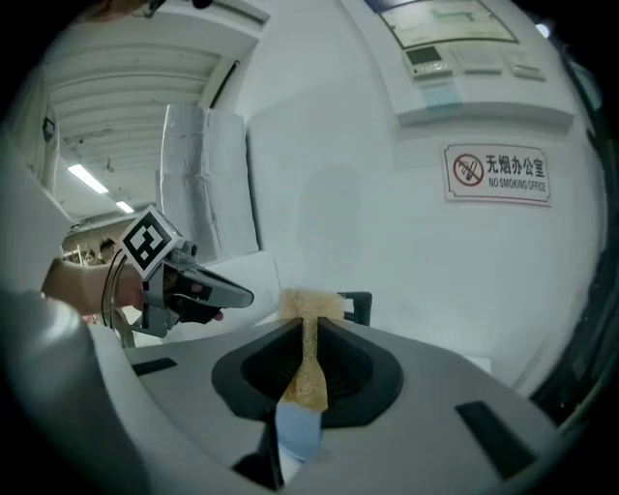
Prompt: Quick one: depth of the yellow sponge located at (312,302)? A rough figure will do.
Response: ~0.12m.

Prompt: How far away does pixel (358,235) sit from the point where this was shot? A rough figure will do.
Response: ~0.37m.

Prompt: Check whether the distance from the camera to pixel (284,212) exceeds 1.1m.
Response: No.

Prompt: What's the z-distance of pixel (200,171) from the camera? A rough figure will do.
Response: ~0.45m.

Prompt: 0.2m — is pixel (284,160) closer than that to the camera?
Response: No.

Prompt: What depth would a depth sensor at the camera report for pixel (272,197)? A rough figure will do.
Response: ~0.55m.

